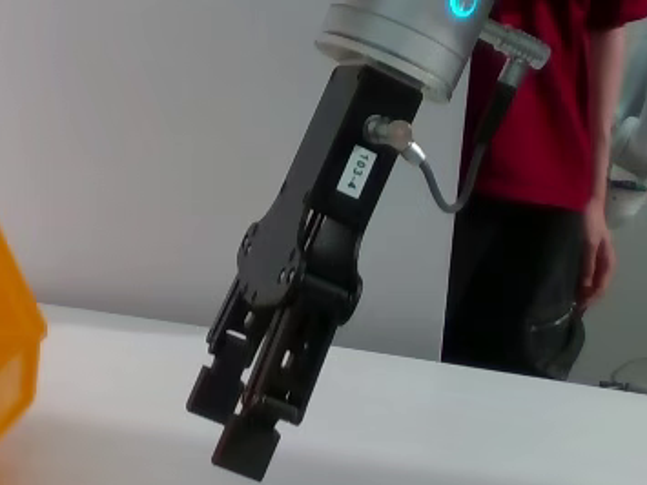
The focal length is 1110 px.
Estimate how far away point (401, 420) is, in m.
0.659
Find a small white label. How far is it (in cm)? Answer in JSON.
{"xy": [358, 172], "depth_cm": 44.9}
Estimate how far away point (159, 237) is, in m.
0.852
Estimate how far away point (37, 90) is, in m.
0.854
